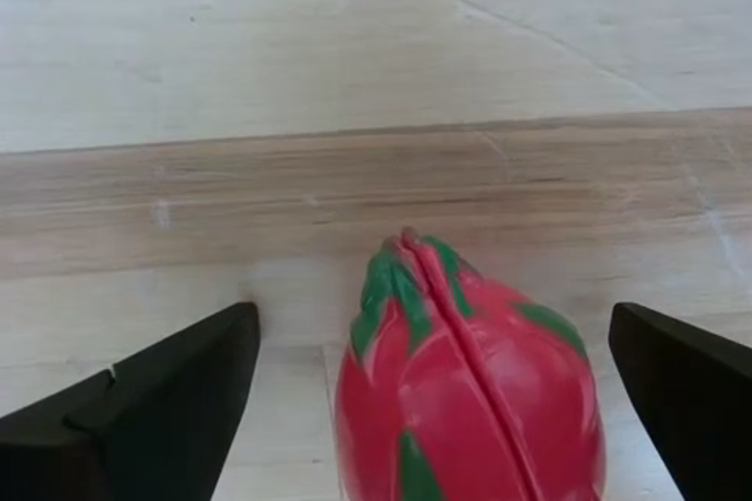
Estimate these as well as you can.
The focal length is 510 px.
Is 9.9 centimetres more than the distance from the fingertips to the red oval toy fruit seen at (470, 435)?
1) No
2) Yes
2
